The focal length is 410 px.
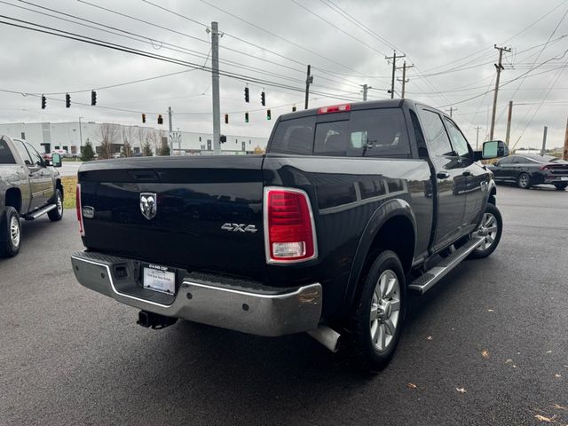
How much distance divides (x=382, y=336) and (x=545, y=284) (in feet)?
10.1

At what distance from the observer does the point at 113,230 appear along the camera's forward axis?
288cm

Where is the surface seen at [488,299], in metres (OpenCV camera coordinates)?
(2.18, 0.92, 4.35)

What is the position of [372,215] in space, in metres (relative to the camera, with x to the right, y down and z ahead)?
(0.58, 0.01, 2.67)

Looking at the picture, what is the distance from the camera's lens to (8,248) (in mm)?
6160

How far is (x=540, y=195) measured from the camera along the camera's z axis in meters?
15.4

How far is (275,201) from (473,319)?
2.71 meters

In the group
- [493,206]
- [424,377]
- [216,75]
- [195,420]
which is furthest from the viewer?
[216,75]

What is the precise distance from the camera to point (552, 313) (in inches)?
155

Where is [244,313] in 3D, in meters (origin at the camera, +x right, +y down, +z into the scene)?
(-0.21, 0.54, 2.18)

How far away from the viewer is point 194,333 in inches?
140

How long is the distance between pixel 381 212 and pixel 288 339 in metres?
1.41

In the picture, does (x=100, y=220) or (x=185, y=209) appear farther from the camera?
(x=100, y=220)

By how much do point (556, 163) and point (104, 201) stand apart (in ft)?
63.7

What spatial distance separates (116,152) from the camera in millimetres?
66875

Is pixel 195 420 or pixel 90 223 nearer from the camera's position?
pixel 195 420

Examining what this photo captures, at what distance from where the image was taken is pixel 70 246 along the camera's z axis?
697cm

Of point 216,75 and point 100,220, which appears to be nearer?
point 100,220

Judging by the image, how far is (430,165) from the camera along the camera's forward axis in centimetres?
365

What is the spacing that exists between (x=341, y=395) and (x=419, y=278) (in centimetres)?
141

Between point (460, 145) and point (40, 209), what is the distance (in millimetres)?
7967

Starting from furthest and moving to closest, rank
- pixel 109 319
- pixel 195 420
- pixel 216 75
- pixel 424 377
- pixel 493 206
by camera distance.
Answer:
pixel 216 75 → pixel 493 206 → pixel 109 319 → pixel 424 377 → pixel 195 420

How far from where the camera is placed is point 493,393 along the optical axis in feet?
8.66
